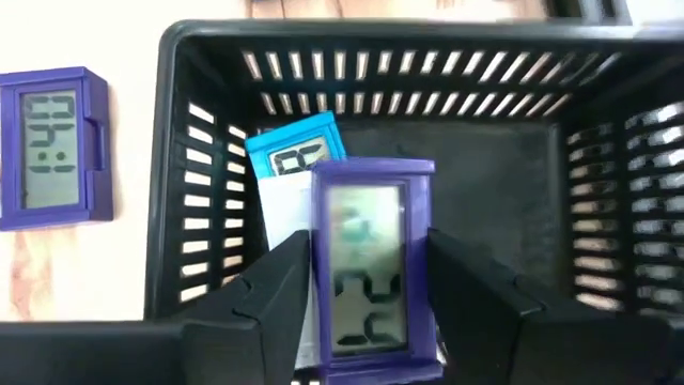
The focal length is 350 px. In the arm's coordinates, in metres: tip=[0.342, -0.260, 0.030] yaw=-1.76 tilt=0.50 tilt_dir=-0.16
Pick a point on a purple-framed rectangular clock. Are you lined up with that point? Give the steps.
Purple-framed rectangular clock: pixel (372, 266)
Spot straight below the gripper: (374, 250)
Offset right in the picture ~ -0.001 m
Offset up in the picture ~ -0.004 m
Picture right, in the arm's axes = (cos(yaw), sin(yaw)) = (cos(-1.76), sin(-1.76)) = (-0.188, -0.982)
Picture up, in the arm's axes = (-sin(yaw), cos(yaw)) = (0.982, -0.188)
Move = offset right * picture right + offset up * picture up = -0.001 * (-0.188, -0.982) + (-0.004) * (0.982, -0.188) = (-0.004, 0.002) m
Target = tip + move = (0.342, -0.260) + (-0.004, 0.002) = (0.338, -0.258) m
Distance to move = sqrt((-0.004)**2 + 0.002**2) = 0.004 m
Lined up (within 0.02 m)? 0.004 < 0.02, so yes
